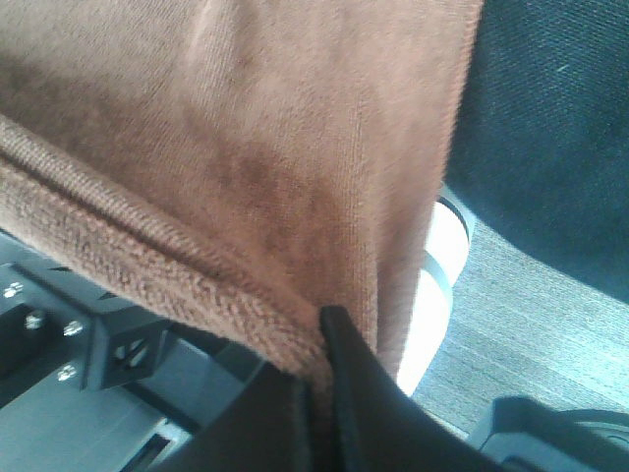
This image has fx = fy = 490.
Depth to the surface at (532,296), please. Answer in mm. approx. 1202 millimeters
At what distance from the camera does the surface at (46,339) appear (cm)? approx. 30.8 centimeters
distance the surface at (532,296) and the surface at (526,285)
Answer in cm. approx. 3.4 centimeters
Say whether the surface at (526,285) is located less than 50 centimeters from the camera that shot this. no
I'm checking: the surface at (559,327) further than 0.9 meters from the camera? yes
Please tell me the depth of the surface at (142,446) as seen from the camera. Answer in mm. approx. 380 millimeters
